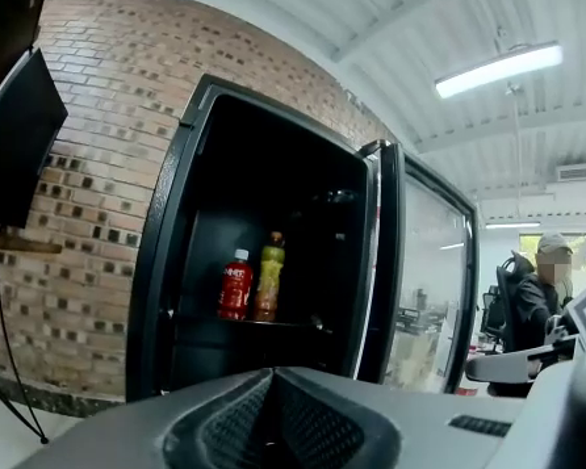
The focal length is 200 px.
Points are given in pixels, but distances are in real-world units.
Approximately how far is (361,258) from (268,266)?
0.24 meters

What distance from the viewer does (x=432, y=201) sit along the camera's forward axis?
17.39 inches

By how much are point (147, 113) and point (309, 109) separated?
3.482 feet

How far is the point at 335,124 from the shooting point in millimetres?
1537

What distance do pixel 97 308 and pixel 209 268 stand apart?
549mm

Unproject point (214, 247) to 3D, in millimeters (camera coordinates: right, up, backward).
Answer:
(-220, -33, -531)

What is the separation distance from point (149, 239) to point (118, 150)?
2.638 feet

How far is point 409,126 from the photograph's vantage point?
2351 millimetres

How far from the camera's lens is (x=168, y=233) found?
8.51 inches

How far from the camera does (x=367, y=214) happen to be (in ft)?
1.27

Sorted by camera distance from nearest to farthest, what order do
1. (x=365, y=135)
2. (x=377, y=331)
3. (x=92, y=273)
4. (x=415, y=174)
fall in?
(x=377, y=331) < (x=415, y=174) < (x=92, y=273) < (x=365, y=135)

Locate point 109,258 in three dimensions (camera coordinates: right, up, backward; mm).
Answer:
(-711, -67, -582)

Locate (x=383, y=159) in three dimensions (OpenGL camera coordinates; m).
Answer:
(0.187, 0.158, -0.400)

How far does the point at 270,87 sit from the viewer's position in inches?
46.69

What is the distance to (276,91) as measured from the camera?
1.21 meters

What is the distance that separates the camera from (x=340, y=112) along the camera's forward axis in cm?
161.0

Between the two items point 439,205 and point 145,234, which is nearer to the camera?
point 145,234

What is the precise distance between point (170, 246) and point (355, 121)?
1974 mm

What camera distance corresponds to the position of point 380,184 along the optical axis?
39.8 centimetres

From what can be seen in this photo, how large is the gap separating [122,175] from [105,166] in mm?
88

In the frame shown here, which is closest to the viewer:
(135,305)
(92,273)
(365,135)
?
(135,305)

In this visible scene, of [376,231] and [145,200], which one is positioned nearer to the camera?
[376,231]

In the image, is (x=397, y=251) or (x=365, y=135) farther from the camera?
(x=365, y=135)
